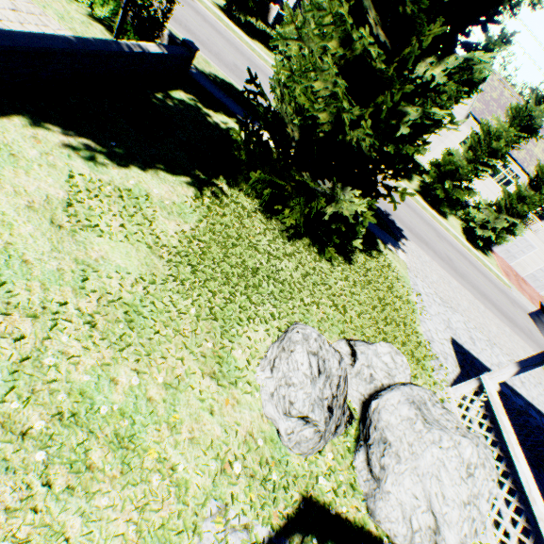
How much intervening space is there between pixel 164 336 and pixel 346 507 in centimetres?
346

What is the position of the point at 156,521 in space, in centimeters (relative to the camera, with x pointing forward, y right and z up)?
(282, -109, -234)

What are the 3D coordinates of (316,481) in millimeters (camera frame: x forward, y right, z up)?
(4128, 607, -2869)

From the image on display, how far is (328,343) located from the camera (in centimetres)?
507

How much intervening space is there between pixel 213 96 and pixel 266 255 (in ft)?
23.2

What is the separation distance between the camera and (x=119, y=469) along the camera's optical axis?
2.95 meters

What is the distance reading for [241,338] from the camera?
192 inches

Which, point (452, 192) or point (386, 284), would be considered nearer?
point (386, 284)

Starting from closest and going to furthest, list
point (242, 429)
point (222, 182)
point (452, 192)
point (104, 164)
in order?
1. point (242, 429)
2. point (104, 164)
3. point (222, 182)
4. point (452, 192)

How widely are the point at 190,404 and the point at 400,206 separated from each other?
18.6 meters

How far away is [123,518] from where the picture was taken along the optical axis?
2.76 meters

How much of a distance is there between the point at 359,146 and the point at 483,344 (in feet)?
34.1

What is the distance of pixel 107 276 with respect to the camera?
4086 mm

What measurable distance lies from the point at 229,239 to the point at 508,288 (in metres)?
28.3

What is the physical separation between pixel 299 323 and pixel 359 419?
2.09m

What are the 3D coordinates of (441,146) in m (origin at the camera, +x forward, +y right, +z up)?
(32.87, 18.46, 13.63)

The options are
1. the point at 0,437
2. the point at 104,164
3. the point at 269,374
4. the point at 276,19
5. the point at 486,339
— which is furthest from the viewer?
the point at 276,19

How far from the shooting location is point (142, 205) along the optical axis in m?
5.35

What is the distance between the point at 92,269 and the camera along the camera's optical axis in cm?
405

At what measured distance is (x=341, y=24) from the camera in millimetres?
5558

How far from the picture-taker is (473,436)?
181 inches

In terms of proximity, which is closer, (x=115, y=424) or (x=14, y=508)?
(x=14, y=508)
